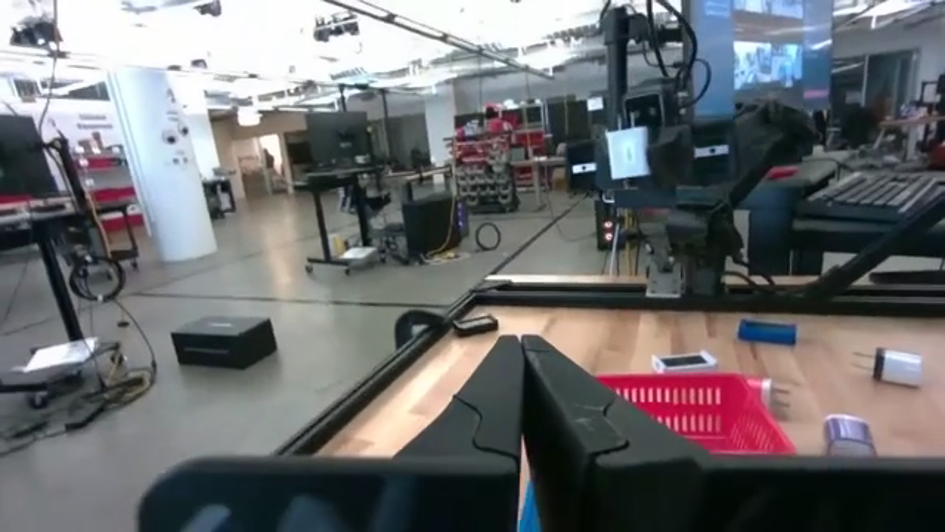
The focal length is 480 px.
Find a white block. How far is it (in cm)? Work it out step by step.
Position in the image: (684, 359)
Endpoints: (651, 363), (716, 360)
Span in pixels = sqrt((716 - 651)^2 + (363 - 360)^2) = 65 px
Real span ≈ 6.7 cm
Distance = focal length * real span / span in pixels = 480 * 6.7 / 65 = 49.5 cm
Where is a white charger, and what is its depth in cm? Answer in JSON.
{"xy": [898, 368], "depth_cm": 46.4}
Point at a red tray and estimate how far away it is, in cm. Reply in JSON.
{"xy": [682, 407], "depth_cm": 41.8}
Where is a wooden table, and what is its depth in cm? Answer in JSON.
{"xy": [428, 387], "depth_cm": 56.5}
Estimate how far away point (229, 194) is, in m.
5.518
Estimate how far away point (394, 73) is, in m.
5.160
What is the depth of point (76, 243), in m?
3.108
